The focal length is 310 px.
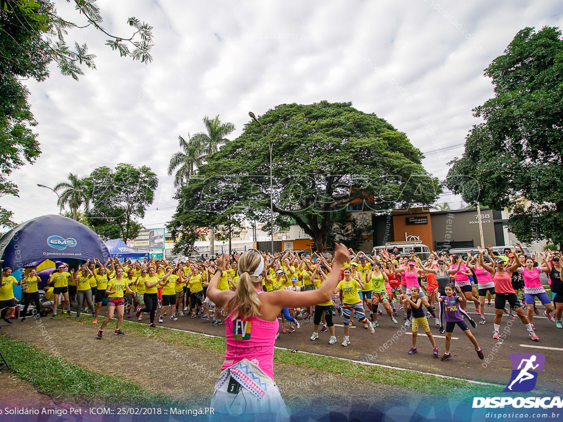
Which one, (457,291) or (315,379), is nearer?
(315,379)

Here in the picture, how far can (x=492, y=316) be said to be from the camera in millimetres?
9661

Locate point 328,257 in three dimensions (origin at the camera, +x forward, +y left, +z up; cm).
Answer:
(1203, -180, -181)

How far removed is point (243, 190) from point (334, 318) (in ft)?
53.1

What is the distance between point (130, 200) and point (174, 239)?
6.29 meters

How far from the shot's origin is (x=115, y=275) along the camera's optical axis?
27.4 ft

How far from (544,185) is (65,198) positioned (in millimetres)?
42119

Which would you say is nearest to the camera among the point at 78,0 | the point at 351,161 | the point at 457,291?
the point at 78,0

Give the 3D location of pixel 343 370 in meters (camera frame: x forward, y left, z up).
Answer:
(5.48, -1.08, -2.80)

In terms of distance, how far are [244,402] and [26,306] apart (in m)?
12.7

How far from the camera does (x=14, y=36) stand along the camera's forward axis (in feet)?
23.1

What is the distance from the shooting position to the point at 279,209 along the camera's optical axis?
81.4 feet

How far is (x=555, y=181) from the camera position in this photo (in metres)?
15.0

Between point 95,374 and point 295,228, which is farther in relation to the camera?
point 295,228

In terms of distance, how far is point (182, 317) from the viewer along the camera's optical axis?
35.5ft

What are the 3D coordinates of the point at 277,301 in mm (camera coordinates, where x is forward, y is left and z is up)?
(2121, 28, -617)

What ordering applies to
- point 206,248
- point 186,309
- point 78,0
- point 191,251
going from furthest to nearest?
point 206,248, point 191,251, point 186,309, point 78,0

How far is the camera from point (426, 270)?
854 cm

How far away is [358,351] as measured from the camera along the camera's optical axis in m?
6.68

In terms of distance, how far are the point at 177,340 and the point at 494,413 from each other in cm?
641

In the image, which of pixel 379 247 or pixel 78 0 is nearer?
pixel 78 0

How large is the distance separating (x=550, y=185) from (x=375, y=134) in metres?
12.1

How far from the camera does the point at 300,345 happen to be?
23.7ft
